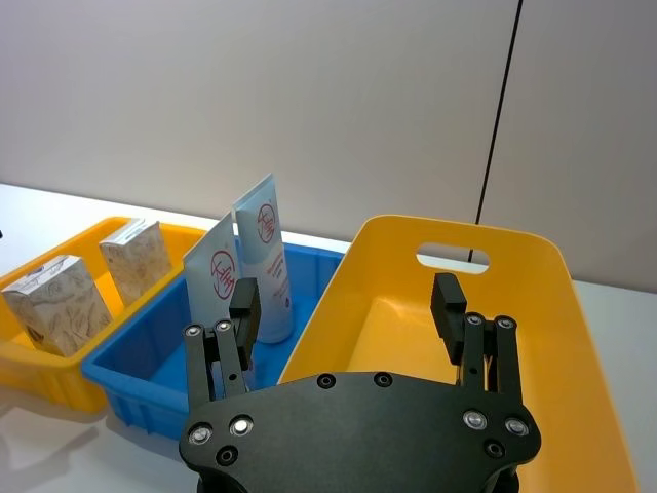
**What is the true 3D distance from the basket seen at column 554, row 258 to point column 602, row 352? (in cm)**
Roughly 16.1 centimeters.

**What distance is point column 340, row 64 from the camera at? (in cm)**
Roughly 48.2 centimeters.

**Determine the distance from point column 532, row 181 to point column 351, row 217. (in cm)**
Roughly 24.7 centimeters.

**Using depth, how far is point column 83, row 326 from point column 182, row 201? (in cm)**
Roughly 34.7 centimeters.

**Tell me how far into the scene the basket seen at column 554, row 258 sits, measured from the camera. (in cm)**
Roughly 35.2 centimeters.

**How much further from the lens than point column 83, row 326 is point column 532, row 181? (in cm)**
Roughly 9.8 centimeters.

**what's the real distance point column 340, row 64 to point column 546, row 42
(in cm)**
Roughly 22.2 centimeters.

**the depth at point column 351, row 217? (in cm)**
Roughly 60.4 centimeters.

